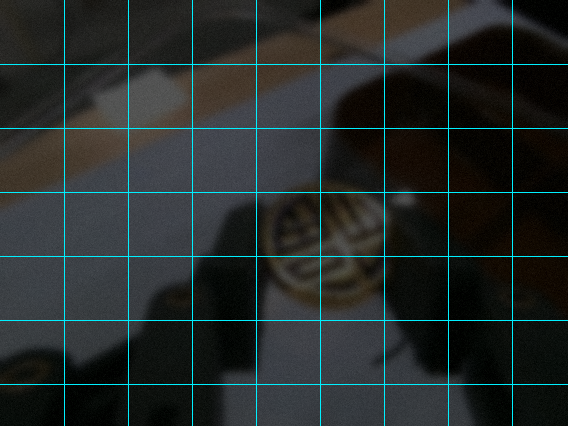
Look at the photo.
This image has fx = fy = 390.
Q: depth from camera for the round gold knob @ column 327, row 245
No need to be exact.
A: 9 cm
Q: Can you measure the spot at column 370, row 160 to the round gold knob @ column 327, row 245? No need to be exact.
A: 25 cm
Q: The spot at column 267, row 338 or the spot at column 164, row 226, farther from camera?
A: The spot at column 164, row 226
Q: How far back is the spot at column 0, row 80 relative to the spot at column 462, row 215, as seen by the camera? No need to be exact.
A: 124 cm
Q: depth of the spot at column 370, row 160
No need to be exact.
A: 33 cm
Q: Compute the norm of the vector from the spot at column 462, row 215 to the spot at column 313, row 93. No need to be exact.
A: 18 cm
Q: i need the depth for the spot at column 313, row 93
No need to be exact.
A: 37 cm
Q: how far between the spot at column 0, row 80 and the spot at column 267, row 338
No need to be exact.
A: 182 cm
